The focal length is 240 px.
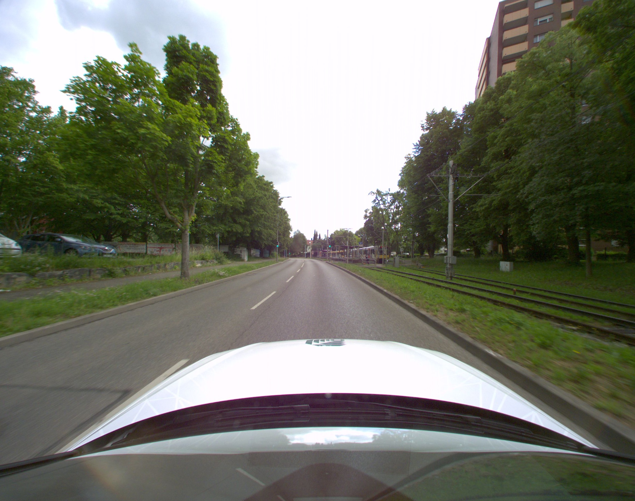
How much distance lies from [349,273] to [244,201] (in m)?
19.8

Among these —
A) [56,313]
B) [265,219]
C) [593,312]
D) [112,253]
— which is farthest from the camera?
[265,219]

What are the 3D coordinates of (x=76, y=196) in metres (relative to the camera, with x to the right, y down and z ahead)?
(-19.66, -4.21, 19.05)

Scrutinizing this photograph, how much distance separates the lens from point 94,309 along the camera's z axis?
5865 millimetres

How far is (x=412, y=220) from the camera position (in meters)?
37.9

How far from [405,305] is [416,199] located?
3113cm

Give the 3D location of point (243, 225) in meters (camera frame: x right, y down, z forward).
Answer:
(-9.89, -2.97, 29.82)

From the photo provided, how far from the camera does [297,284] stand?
11.5 metres

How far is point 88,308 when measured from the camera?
5857mm

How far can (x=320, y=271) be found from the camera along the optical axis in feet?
59.2

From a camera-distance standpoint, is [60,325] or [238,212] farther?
[238,212]

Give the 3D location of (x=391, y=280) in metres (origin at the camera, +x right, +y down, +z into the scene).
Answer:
(2.98, 1.33, 10.13)

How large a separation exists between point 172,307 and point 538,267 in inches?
965

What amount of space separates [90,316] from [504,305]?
1177 centimetres

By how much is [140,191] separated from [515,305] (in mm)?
15170

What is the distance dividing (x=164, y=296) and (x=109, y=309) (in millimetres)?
1822

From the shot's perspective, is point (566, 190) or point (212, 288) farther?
point (566, 190)

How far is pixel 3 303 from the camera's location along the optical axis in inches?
210

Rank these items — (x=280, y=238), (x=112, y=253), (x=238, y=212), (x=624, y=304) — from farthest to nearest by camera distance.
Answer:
(x=280, y=238) > (x=238, y=212) > (x=112, y=253) > (x=624, y=304)

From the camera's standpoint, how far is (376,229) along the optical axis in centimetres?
6537

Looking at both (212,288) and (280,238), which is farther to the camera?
(280,238)

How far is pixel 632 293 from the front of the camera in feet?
33.7

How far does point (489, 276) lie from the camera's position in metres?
18.1
